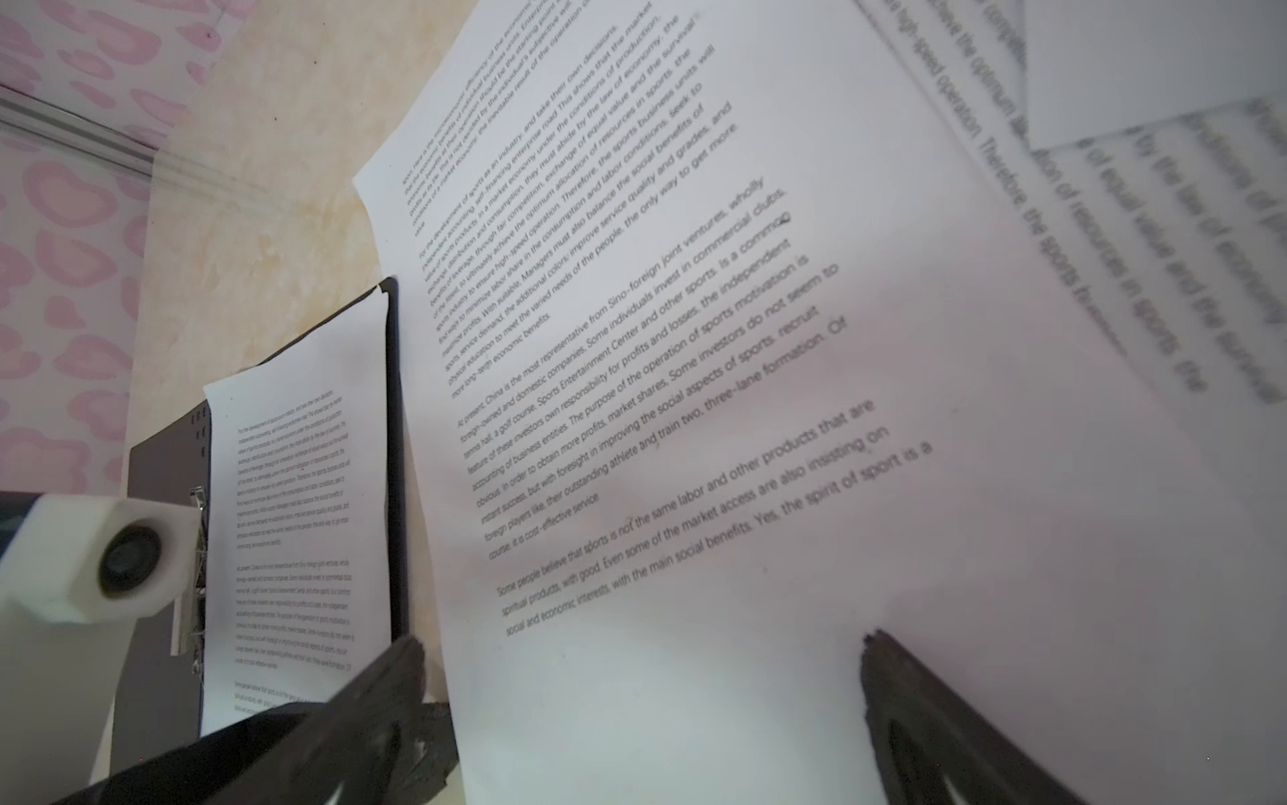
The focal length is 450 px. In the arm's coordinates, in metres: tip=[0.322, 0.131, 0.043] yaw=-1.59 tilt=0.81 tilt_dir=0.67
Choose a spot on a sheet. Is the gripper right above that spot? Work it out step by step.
Sheet: at (1128, 62)
Going straight down, the gripper lands at: (701, 618)
Gap right in the image ~ 0.091 m
Gap up in the image ~ 0.109 m
Image right, in the arm's axes = (cos(yaw), sin(yaw)) = (cos(-1.59), sin(-1.59)) = (-0.019, -1.000)
Image up, in the arm's axes = (-sin(yaw), cos(yaw)) = (1.000, -0.019)
Move = gap right * image right + gap up * image up = 0.091 * (-0.019, -1.000) + 0.109 * (1.000, -0.019) = (0.107, -0.093) m
New position = tip + move = (0.322, 0.131) + (0.107, -0.093) = (0.429, 0.038) m
Length of the move = sqrt(0.107**2 + (-0.093)**2) = 0.142 m
Lined up (within 0.02 m)? 0.142 >= 0.02, so no
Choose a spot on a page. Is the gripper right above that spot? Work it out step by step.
Page: at (775, 420)
Going straight down, the gripper lands at: (701, 618)
Gap right in the image ~ 0.021 m
Gap up in the image ~ 0.048 m
Image right, in the arm's axes = (cos(yaw), sin(yaw)) = (cos(-1.59), sin(-1.59)) = (-0.019, -1.000)
Image up, in the arm's axes = (-sin(yaw), cos(yaw)) = (1.000, -0.019)
Move = gap right * image right + gap up * image up = 0.021 * (-0.019, -1.000) + 0.048 * (1.000, -0.019) = (0.048, -0.022) m
New position = tip + move = (0.322, 0.131) + (0.048, -0.022) = (0.370, 0.109) m
Length of the move = sqrt(0.048**2 + (-0.022)**2) = 0.053 m
Lined up (within 0.02 m)? 0.053 >= 0.02, so no
